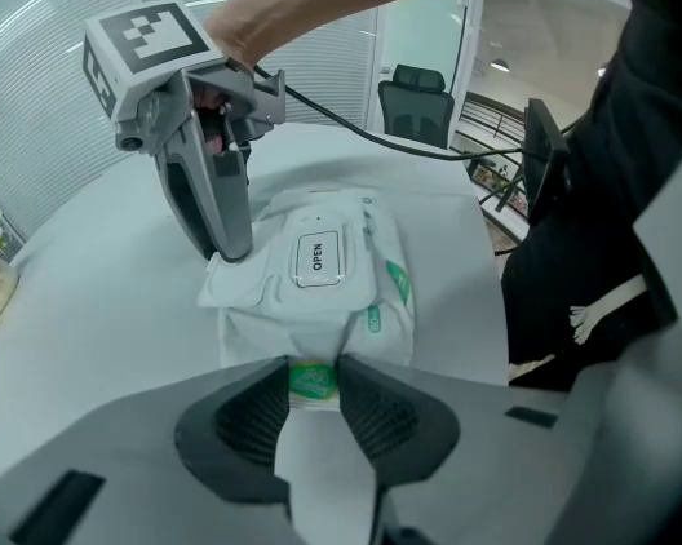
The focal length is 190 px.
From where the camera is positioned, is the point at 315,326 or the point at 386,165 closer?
the point at 315,326

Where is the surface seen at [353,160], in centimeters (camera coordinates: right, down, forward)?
(2.8, -21.6, 34.5)

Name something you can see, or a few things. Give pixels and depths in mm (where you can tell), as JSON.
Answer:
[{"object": "wet wipes pack", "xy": [335, 314], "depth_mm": 120}, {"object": "table", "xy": [98, 314]}]

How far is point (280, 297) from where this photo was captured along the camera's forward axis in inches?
4.89

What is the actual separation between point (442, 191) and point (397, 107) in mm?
946

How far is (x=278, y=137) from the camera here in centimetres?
41.9

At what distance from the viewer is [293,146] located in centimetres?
37.9

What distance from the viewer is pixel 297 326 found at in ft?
0.38

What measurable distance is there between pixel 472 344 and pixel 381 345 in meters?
0.10

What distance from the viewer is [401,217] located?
253 mm

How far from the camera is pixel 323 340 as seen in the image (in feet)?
0.38

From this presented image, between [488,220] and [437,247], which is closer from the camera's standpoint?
[437,247]

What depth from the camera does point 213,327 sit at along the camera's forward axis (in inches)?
5.36

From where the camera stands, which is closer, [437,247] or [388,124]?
[437,247]

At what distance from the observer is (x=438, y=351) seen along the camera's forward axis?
0.511ft

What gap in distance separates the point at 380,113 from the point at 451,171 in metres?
0.90

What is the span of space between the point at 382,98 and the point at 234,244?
47.95 inches

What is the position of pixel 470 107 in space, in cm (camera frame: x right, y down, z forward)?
(118.0, -138.3, 122.2)
